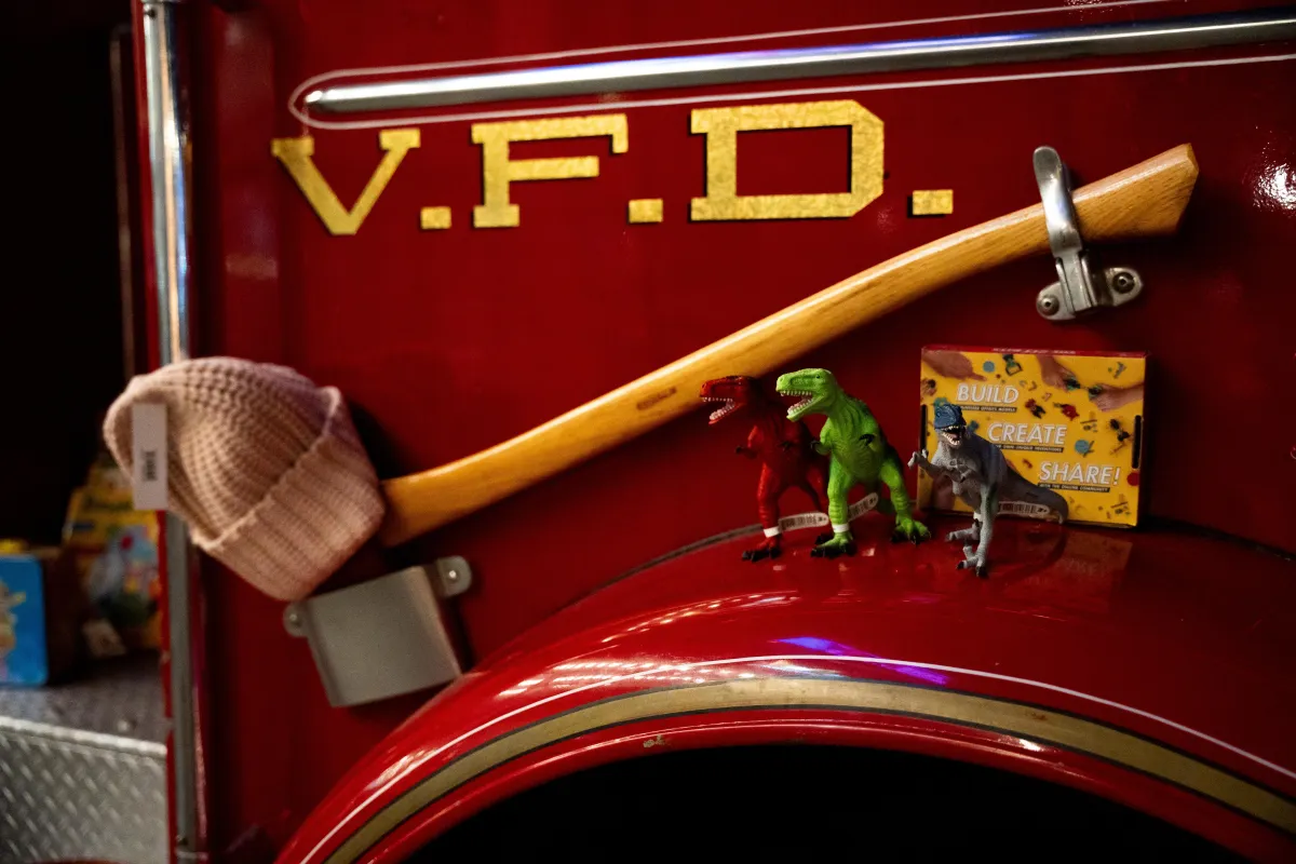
Prompt: Where along the depth axis is the colorful toy packaging at column 1043, row 423, counting from the camera (inches)?
Response: 43.7 inches

Prompt: what is distance of the red toy dinosaur at column 771, row 453 to the camera
I need it in inches.
Response: 43.1 inches

Prompt: Range to the green toy dinosaur at column 850, row 456 (inches)?
Response: 42.0 inches

Prompt: how far away is the knit beanie hat at column 259, row 469 from the camera in this shot
I need it in inches.
Response: 48.7 inches

Prompt: Any idea how far the red toy dinosaur at column 771, row 453 is from the green toy dinosaur at column 850, row 456 (inches)?
Response: 2.5 inches

Prompt: From the camera's point of view, is the spot at pixel column 1243, row 424 or the spot at pixel column 198, row 44 farther away?
Response: The spot at pixel column 198, row 44

Prompt: Give the depth of the firefighter axe relative to the camera. I need it in inches.
Response: 45.7 inches

